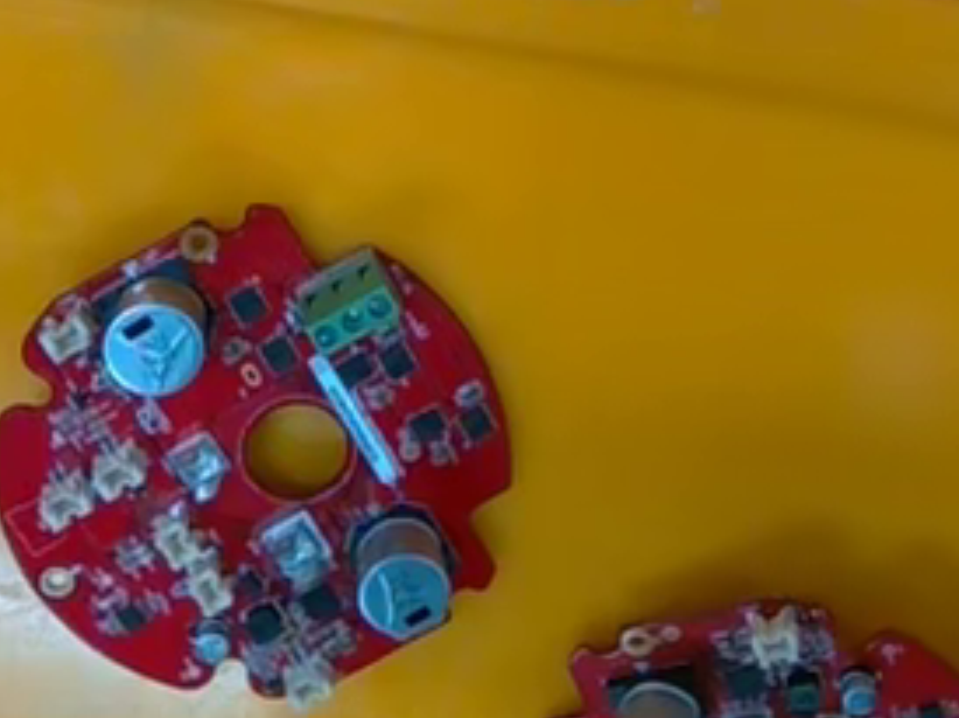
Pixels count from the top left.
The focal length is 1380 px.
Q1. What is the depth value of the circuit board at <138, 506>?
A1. 24.7cm

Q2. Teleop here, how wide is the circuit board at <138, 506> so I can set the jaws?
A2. 9.2cm

